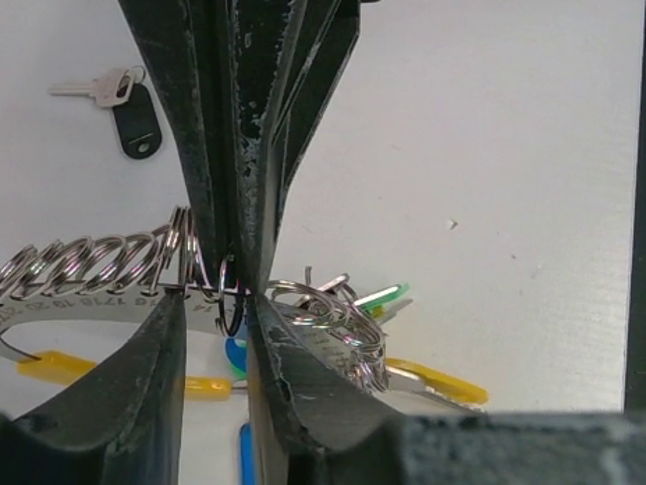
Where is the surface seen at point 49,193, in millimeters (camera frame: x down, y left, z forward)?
(-26, 142, 294)

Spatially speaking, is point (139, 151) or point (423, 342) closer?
point (423, 342)

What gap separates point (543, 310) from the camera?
257 mm

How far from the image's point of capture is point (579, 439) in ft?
0.118

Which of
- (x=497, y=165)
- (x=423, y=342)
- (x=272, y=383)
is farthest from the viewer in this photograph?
(x=497, y=165)

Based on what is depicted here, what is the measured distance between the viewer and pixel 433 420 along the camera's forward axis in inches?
1.41

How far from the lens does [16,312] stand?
5.67 inches

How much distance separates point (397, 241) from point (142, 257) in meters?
0.149

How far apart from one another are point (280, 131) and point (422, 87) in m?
0.184

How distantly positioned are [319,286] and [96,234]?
112 mm

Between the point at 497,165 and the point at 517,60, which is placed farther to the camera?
the point at 517,60

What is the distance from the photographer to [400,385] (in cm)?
24.6

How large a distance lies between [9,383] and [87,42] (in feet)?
0.652

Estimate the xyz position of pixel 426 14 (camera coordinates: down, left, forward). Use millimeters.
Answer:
(-118, -52, 322)

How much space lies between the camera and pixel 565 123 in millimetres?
291

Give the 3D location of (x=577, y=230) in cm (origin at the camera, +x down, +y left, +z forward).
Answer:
(-0.5, -10.4, 27.0)

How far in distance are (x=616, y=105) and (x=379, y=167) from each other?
0.355ft

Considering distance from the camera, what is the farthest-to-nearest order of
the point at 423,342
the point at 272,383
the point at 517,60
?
the point at 517,60
the point at 423,342
the point at 272,383

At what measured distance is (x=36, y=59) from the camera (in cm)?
33.2

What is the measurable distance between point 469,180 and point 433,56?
0.072 meters

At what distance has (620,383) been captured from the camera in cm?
24.4

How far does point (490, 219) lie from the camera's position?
274mm

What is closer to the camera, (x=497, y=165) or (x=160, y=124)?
(x=497, y=165)
